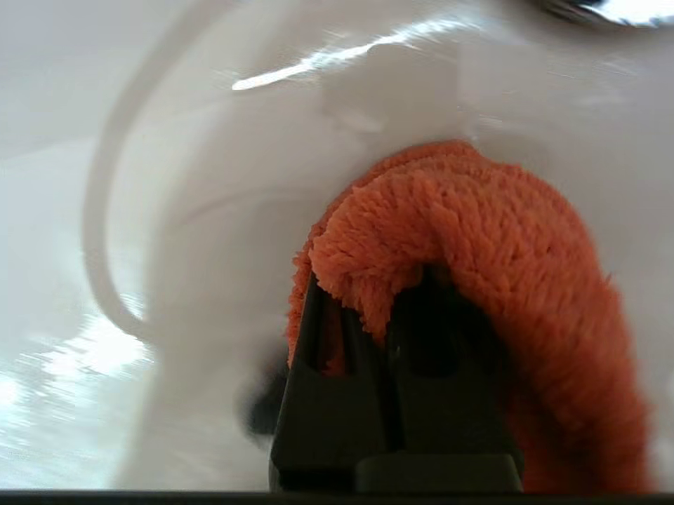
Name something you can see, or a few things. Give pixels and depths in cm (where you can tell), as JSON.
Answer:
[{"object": "orange-red towel", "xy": [491, 232]}, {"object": "sink basin", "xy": [12, 245], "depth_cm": 13.0}]

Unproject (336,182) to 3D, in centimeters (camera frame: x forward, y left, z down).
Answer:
(12.2, 0.0, -1.9)

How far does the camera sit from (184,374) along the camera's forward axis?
13.9 cm

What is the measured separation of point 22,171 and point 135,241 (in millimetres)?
37

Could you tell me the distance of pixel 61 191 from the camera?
12.4cm

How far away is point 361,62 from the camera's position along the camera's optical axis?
113 millimetres

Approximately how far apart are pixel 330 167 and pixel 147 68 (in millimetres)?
52

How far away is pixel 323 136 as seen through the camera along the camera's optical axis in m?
0.118

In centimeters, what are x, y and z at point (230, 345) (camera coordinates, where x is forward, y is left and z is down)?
(13.6, 3.2, 2.8)

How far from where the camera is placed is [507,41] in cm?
11.3

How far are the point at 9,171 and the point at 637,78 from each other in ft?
0.551

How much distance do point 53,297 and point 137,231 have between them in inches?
1.47

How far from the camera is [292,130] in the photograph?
0.116 m

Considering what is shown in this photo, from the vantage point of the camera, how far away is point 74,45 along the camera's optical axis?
0.112 meters

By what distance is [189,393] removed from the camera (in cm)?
14.1
